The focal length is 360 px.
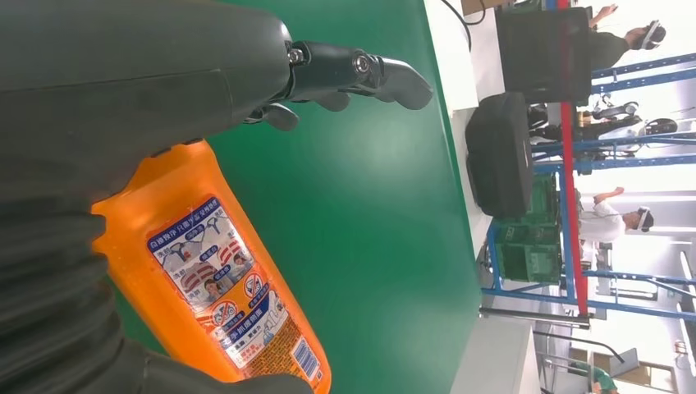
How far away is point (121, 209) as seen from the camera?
170 mm

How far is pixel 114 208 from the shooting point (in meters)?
0.168

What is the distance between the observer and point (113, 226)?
0.170 meters
